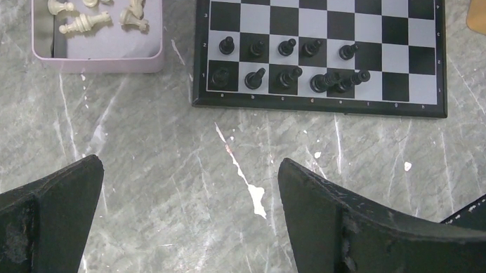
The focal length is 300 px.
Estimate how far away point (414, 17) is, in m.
0.334
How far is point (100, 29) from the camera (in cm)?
32.0
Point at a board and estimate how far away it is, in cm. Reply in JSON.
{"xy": [341, 1], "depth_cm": 32.8}
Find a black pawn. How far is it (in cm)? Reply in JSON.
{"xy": [225, 45], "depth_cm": 29.9}
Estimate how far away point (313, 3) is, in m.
0.325
